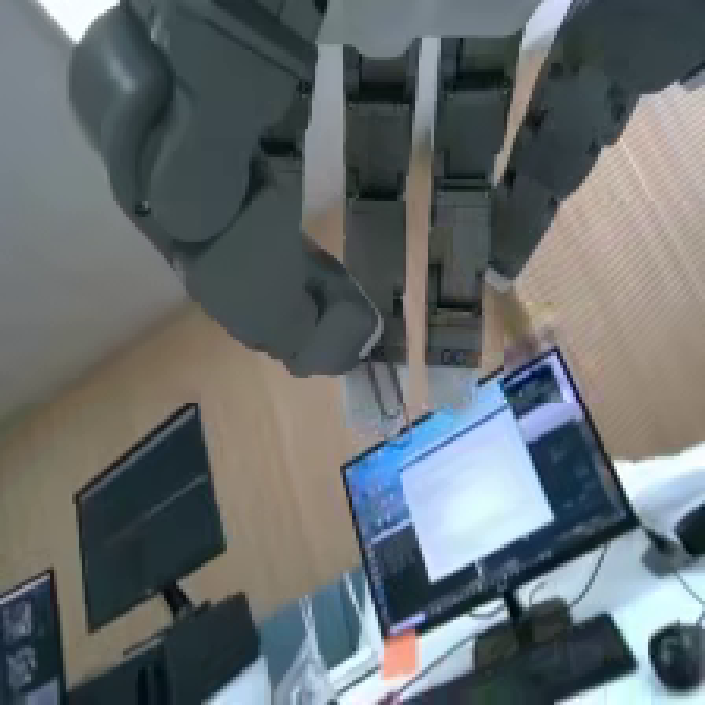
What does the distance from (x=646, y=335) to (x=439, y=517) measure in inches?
77.72

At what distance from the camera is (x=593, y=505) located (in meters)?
0.84

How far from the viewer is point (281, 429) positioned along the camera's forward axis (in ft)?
9.58

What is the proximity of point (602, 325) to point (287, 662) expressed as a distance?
86.95 inches

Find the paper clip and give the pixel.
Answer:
[382, 394]

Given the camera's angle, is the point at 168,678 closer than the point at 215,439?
Yes

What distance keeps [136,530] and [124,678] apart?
0.30 metres

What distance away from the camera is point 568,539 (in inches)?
33.17

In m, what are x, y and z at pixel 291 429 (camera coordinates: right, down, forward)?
(-0.444, 0.398, 2.906)

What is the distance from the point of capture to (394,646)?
2.972ft

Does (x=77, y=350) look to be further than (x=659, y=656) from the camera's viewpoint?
Yes

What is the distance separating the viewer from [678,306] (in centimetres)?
230.9

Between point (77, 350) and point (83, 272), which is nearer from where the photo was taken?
point (83, 272)

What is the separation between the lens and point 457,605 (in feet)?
2.92

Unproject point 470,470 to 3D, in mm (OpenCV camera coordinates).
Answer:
(247, 196, 941)

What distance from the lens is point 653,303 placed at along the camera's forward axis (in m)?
2.34

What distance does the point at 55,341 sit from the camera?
284.2cm

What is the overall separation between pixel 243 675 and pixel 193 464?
0.42m
